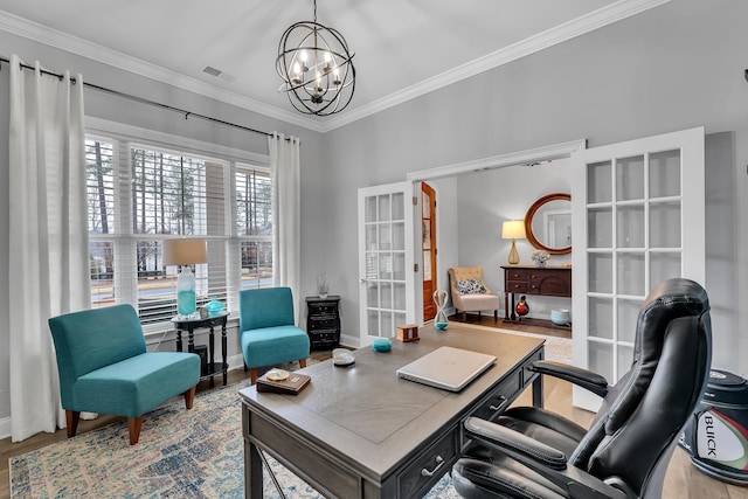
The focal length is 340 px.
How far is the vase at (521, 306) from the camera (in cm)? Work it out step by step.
Opposite edges: (521, 295), (521, 317)
Physical size: about 37.7 cm
Size in the image = 317 - 295 = 22 px
Distance from the camera = focal length * physical size / size in the image = 340 * 37.7 / 22 = 582.6 cm
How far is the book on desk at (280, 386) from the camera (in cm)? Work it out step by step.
Opposite edges: (255, 384), (309, 384)
Physical size: about 21.5 cm
Size in the image = 309 - 255 = 54 px
Distance from the camera = focal length * physical size / size in the image = 340 * 21.5 / 54 = 135.4 cm
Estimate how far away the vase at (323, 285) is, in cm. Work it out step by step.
Opposite edges: (322, 274), (322, 299)
Physical size: about 32.8 cm
Size in the image = 299 - 274 = 25 px
Distance from the camera = focal length * physical size / size in the image = 340 * 32.8 / 25 = 446.1 cm
